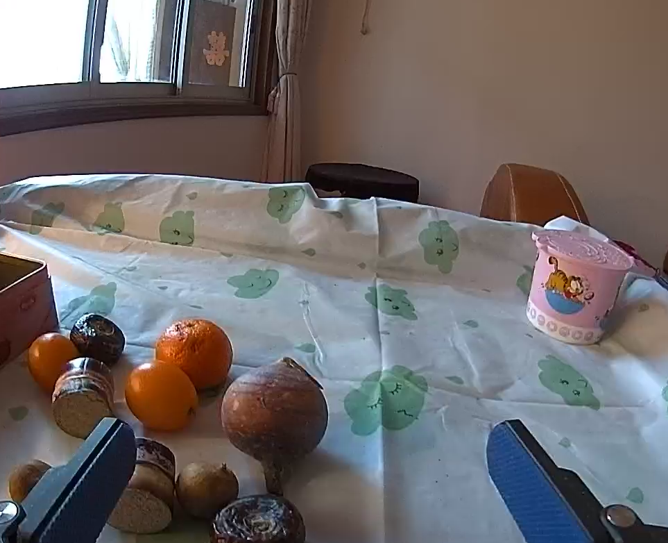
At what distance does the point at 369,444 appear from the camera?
208 millimetres

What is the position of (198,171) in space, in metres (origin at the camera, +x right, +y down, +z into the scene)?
(-0.649, -0.490, 1.958)

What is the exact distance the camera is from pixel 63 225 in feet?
1.416

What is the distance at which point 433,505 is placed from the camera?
0.570 ft

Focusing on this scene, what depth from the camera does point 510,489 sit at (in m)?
0.090

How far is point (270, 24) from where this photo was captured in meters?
2.163

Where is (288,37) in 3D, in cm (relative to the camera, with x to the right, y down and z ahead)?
(-23.5, -131.9, 213.4)

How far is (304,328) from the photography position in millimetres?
314

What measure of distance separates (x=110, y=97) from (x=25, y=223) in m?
1.247

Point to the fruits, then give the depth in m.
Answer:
(195, 352), 0.222 m

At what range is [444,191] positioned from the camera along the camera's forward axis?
8.040 ft

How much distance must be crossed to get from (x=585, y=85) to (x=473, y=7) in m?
0.773

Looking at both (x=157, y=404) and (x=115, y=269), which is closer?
(x=157, y=404)

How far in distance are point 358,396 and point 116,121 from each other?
1576 mm

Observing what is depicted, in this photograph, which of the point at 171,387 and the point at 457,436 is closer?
the point at 171,387

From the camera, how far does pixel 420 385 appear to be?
259 millimetres

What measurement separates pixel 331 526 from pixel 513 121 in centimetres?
246.8

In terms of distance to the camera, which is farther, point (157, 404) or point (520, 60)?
point (520, 60)
